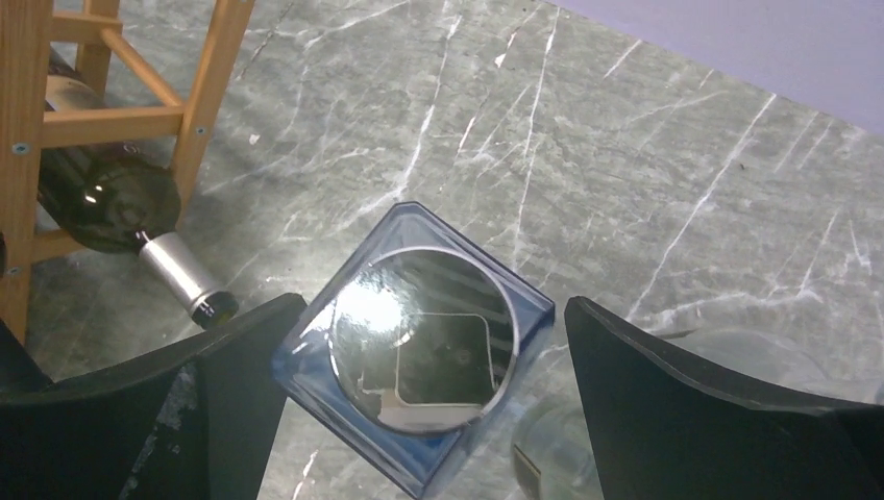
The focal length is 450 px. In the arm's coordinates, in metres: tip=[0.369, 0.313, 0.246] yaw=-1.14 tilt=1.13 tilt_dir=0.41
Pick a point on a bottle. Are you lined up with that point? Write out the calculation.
Bottle: pixel (108, 197)
Where the gripper would land if lowered straight down: (432, 304)
Gap right in the image: about -0.215 m
Gap up in the image: about 0.088 m
Image right, in the arm's axes = (cos(yaw), sin(yaw)) = (cos(-1.14), sin(-1.14)) = (0.418, -0.909)
Image up, in the arm's axes = (-sin(yaw), cos(yaw)) = (0.909, 0.418)
Move = gap right * image right + gap up * image up = -0.215 * (0.418, -0.909) + 0.088 * (0.909, 0.418) = (-0.010, 0.232) m
Goal = tip + move = (0.369, 0.313) + (-0.010, 0.232) = (0.359, 0.545) m
Length of the move = sqrt((-0.010)^2 + 0.232^2) = 0.232 m
Lined up (within 0.02 m)? 0.232 >= 0.02, so no
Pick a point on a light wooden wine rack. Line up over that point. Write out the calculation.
Light wooden wine rack: pixel (34, 25)
Where the gripper would land if lowered straight down: (432, 304)
Gap right in the image: about -0.184 m
Gap up in the image: about 0.131 m
Image right, in the arm's axes = (cos(yaw), sin(yaw)) = (cos(-1.14), sin(-1.14)) = (0.418, -0.909)
Image up, in the arm's axes = (-sin(yaw), cos(yaw)) = (0.909, 0.418)
Move = gap right * image right + gap up * image up = -0.184 * (0.418, -0.909) + 0.131 * (0.909, 0.418) = (0.042, 0.222) m
Goal = tip + move = (0.369, 0.313) + (0.042, 0.222) = (0.411, 0.535) m
Length of the move = sqrt(0.042^2 + 0.222^2) = 0.226 m
Lined up before the move (within 0.02 m)? 0.226 >= 0.02, so no
